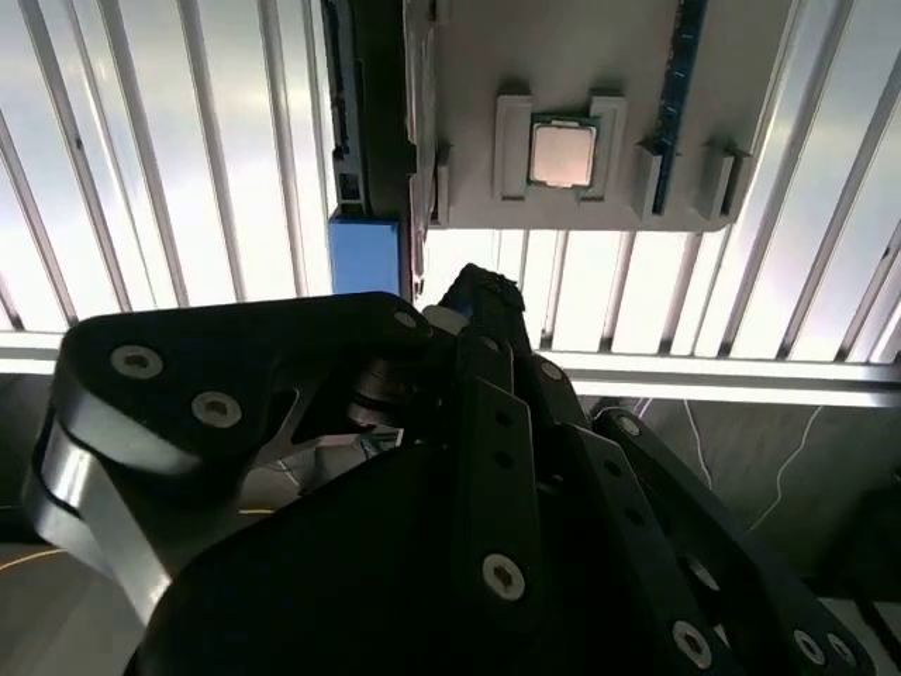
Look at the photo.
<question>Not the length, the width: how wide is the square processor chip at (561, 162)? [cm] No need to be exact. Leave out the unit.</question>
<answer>3</answer>
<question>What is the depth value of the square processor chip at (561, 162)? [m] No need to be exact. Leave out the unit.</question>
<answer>0.29</answer>
